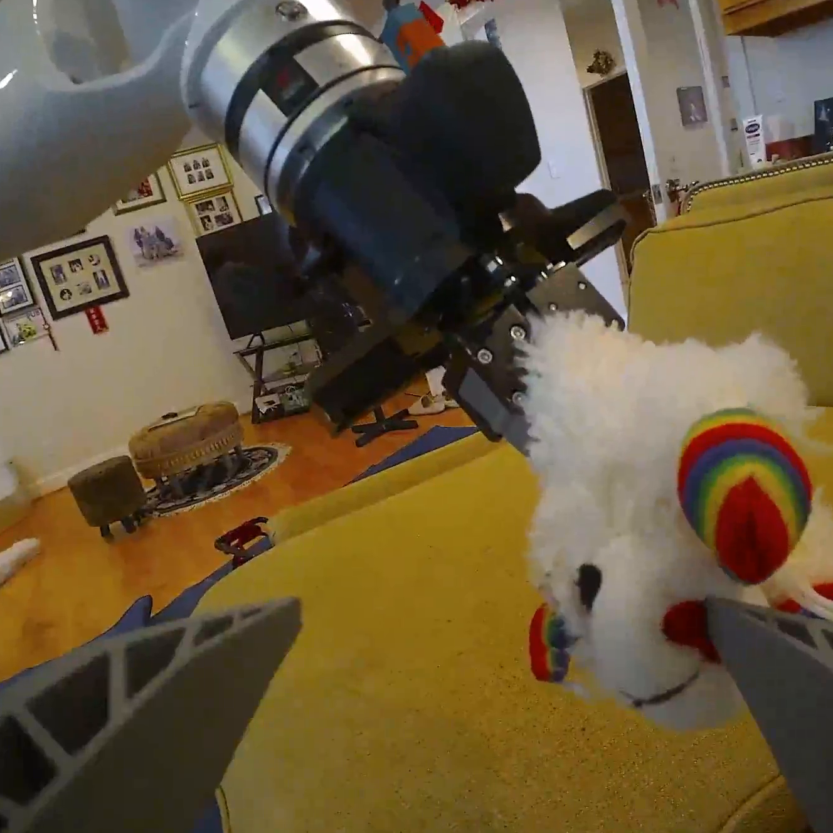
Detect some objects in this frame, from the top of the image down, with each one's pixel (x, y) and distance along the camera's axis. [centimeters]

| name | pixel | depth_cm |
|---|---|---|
| framed picture | [693, 111] | 196.0 |
| framed picture | [202, 170] | 469.5 |
| framed picture | [222, 210] | 481.4 |
| framed picture | [155, 241] | 455.0 |
| framed picture | [76, 276] | 424.7 |
| framed picture | [30, 325] | 409.7 |
| woven ottoman | [177, 443] | 320.3 |
| round patterned rug | [210, 481] | 343.1 |
| small brown stool | [107, 492] | 293.2 |

